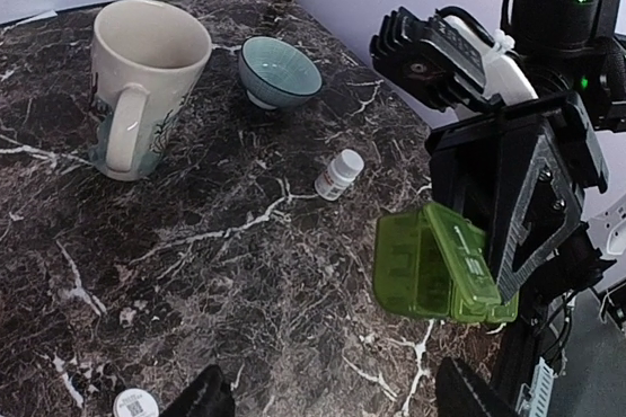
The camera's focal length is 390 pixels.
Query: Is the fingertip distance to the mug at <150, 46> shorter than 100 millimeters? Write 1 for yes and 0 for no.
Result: 0
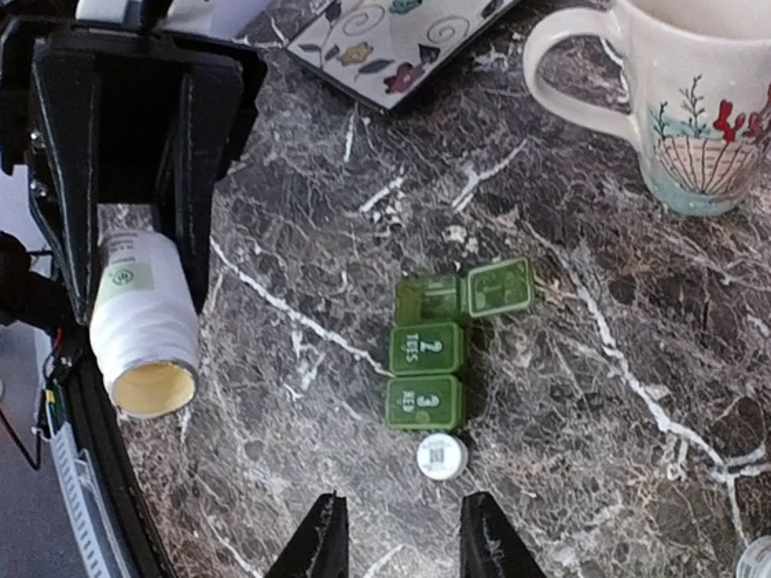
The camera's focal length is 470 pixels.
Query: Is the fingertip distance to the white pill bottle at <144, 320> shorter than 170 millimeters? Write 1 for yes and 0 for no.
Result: 1
